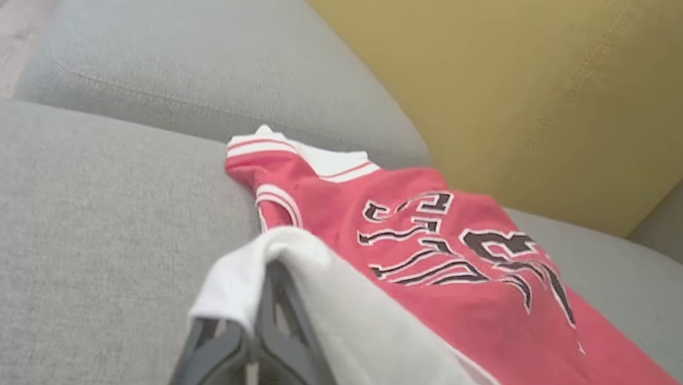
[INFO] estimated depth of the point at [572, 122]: 67.1 centimeters
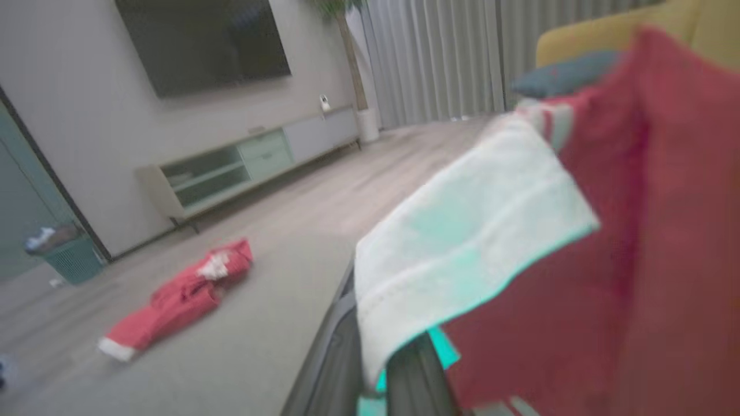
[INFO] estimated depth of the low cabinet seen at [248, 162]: 216.1 centimeters
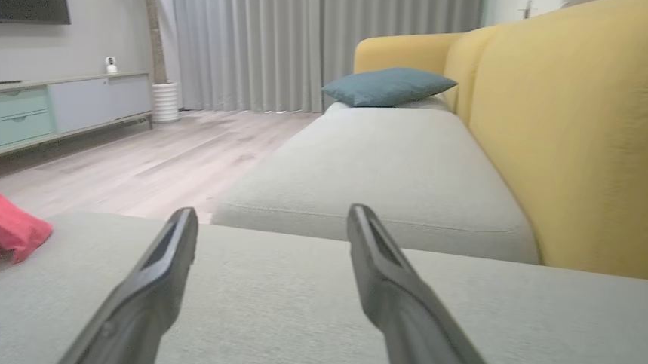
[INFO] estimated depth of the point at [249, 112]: 390.5 centimeters
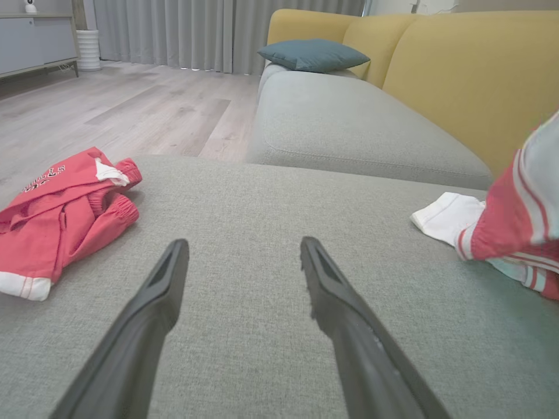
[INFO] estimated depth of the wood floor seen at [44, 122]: 144.3 centimeters
